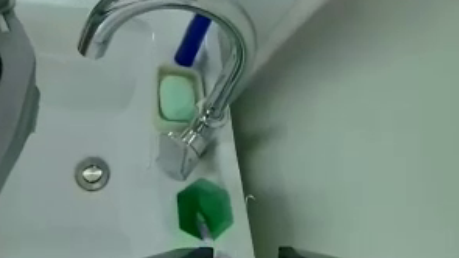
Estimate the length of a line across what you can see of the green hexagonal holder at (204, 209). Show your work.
Actual size ~ 5.9 cm
Opposite edges: (177, 212), (230, 207)
Size in pixels = sqrt((230 - 177)**2 + (212 - 207)**2) = 53 px
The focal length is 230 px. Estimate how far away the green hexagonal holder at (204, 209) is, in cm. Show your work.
Depth = focal length * actual size / size in pixels = 230 * 5.9 / 53 = 25.6 cm
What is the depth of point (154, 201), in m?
0.316
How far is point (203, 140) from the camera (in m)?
0.297
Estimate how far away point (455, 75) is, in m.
0.214
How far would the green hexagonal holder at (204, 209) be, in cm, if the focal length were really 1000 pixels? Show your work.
Depth = focal length * actual size / size in pixels = 1000 * 5.9 / 53 = 111.3 cm
